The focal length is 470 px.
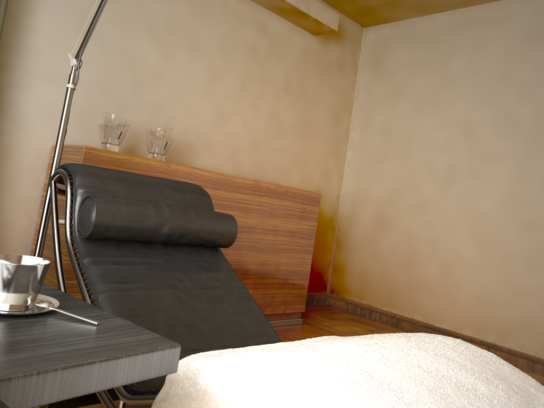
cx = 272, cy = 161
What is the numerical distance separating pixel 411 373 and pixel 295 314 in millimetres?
2439

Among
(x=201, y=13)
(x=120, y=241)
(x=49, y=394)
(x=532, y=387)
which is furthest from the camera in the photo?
(x=201, y=13)

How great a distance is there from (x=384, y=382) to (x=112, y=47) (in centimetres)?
239

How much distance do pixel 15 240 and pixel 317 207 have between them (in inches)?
71.9

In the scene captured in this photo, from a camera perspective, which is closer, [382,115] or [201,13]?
[201,13]

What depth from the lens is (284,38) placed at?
11.7 feet

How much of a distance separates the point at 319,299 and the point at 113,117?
2446 mm

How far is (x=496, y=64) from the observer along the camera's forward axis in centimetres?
334

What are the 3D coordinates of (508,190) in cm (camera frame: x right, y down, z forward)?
(158, 20, 314)

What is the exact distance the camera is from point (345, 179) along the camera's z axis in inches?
162

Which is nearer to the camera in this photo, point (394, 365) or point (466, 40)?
point (394, 365)

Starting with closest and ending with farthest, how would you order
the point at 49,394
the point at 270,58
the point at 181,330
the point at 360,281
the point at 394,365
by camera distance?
the point at 49,394, the point at 394,365, the point at 181,330, the point at 270,58, the point at 360,281

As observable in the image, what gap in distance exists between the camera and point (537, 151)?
3.05 metres

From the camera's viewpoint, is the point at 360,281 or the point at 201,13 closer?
the point at 201,13

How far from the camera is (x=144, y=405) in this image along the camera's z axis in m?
1.01

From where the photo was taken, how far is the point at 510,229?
3085 millimetres

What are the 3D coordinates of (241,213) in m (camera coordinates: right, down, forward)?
(-0.18, 0.30, 2.76)

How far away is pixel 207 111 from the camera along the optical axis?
3103 millimetres

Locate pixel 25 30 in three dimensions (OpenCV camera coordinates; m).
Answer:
(-1.22, -0.65, 2.33)

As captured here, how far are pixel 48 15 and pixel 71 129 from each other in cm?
59

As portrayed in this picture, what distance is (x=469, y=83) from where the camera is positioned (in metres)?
3.46

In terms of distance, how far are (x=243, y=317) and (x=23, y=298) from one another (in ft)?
2.77

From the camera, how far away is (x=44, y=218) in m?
1.75
